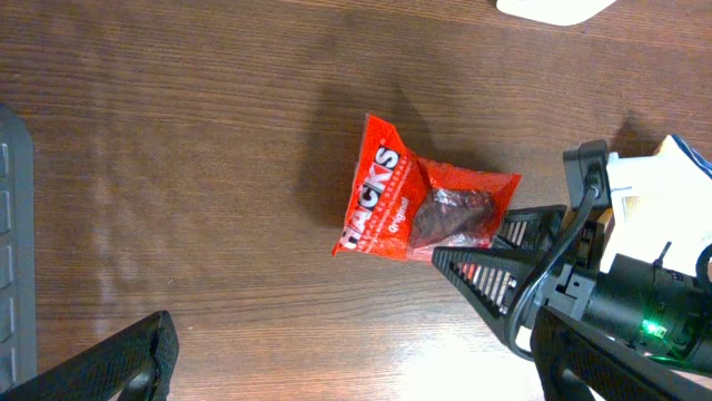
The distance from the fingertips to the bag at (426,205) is 8.6 in.
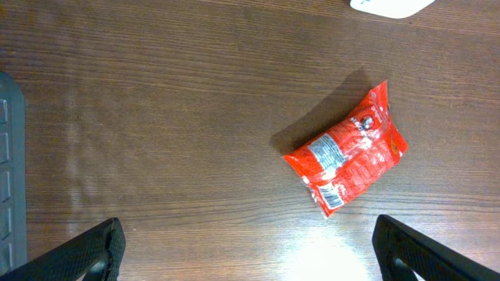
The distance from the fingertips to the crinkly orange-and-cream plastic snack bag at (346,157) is 9.7 in.
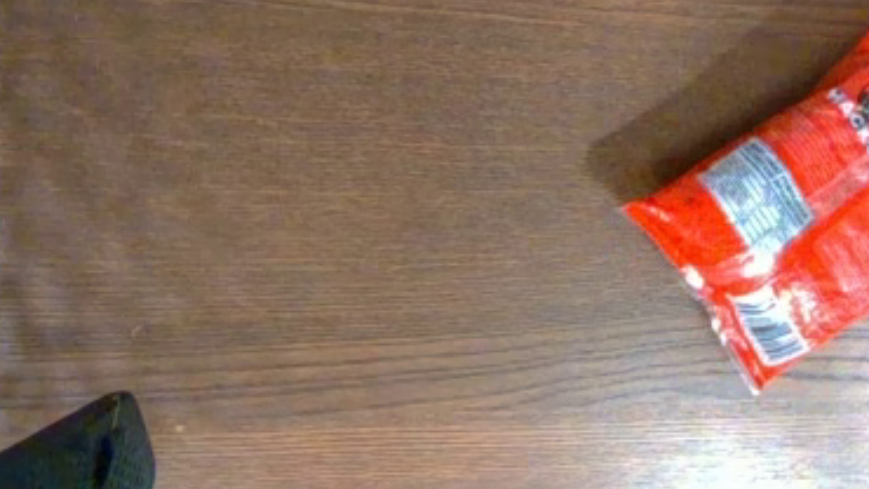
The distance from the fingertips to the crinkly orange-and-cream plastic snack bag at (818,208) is 9.8 in.
